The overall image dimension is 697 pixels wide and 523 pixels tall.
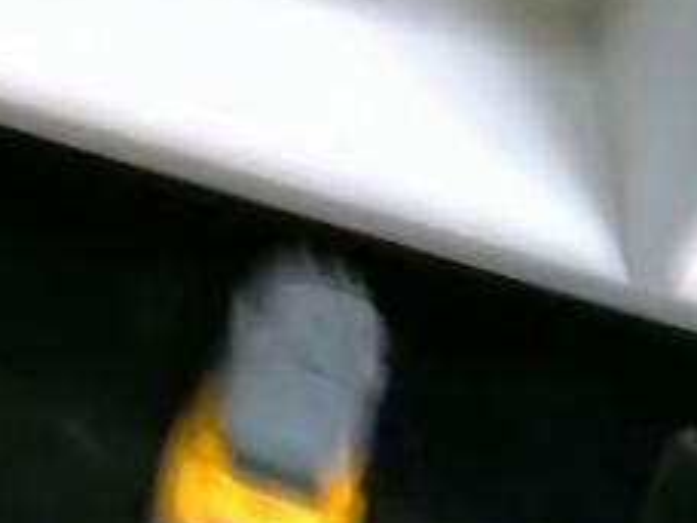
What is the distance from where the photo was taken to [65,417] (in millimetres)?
379

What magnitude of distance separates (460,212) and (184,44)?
13.5 centimetres

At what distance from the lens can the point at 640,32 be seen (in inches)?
18.19

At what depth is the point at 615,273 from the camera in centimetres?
38.7

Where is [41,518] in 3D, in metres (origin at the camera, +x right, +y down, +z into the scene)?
(-0.109, 0.092, 0.346)

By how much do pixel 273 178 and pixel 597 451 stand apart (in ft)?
0.621

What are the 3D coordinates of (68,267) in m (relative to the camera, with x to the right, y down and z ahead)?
(-0.127, 0.003, 0.436)

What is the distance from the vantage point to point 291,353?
343 millimetres

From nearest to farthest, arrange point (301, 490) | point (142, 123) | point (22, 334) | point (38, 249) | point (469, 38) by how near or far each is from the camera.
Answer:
point (301, 490) → point (142, 123) → point (22, 334) → point (38, 249) → point (469, 38)

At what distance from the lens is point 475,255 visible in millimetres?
382

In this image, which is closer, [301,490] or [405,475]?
[301,490]

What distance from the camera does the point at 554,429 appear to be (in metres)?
0.457

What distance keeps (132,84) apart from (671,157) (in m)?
0.201

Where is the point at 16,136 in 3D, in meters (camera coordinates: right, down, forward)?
(-0.171, -0.064, 0.489)

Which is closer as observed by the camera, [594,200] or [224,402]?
[224,402]

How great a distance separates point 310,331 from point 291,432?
3.8 cm

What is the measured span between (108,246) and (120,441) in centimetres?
10.9

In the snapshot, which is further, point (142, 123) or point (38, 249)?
point (38, 249)

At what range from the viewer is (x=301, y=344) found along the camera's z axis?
0.344 meters

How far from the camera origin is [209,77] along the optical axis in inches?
15.87

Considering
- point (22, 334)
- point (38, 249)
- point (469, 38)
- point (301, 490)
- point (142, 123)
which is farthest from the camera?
point (469, 38)

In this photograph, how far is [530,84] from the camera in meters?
0.469

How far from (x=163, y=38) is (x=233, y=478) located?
0.191m
